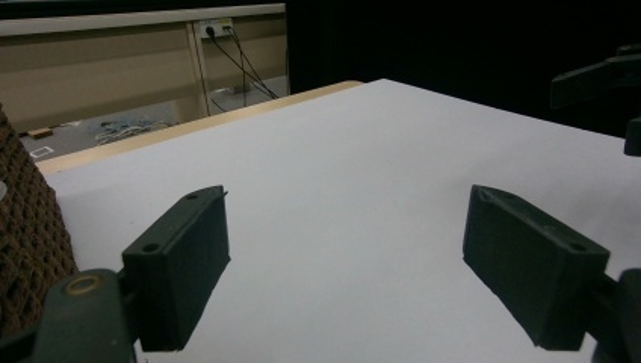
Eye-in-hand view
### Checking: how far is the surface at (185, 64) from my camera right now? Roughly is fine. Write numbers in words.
one hundred sixty-five centimetres

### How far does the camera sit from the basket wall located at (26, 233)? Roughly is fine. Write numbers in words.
eighteen centimetres

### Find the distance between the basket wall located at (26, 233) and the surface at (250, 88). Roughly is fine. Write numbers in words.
two hundred eleven centimetres

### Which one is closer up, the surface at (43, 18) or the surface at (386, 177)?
the surface at (386, 177)

